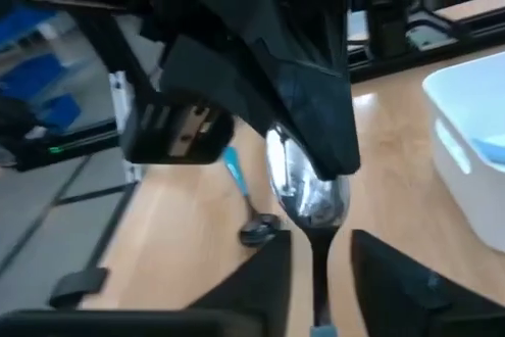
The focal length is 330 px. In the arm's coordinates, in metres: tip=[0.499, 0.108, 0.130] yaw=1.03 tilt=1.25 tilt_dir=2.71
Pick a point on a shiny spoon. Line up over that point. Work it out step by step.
Shiny spoon: pixel (309, 194)
Going straight down, the gripper lands at: (320, 240)
Offset right in the image ~ 0.001 m
Offset up in the image ~ 0.005 m
Image right, in the arm's axes = (cos(yaw), sin(yaw)) = (cos(1.03), sin(1.03)) = (0.515, 0.857)
Image up, in the arm's axes = (-sin(yaw), cos(yaw)) = (-0.857, 0.515)
Move = offset right * image right + offset up * image up = 0.001 * (0.515, 0.857) + 0.005 * (-0.857, 0.515) = (-0.004, 0.003) m
Target = tip + move = (0.499, 0.108) + (-0.004, 0.003) = (0.495, 0.111) m
Length of the move = sqrt((-0.004)**2 + 0.003**2) = 0.005 m
Lined up before the move (within 0.02 m)? 0.005 < 0.02, so yes
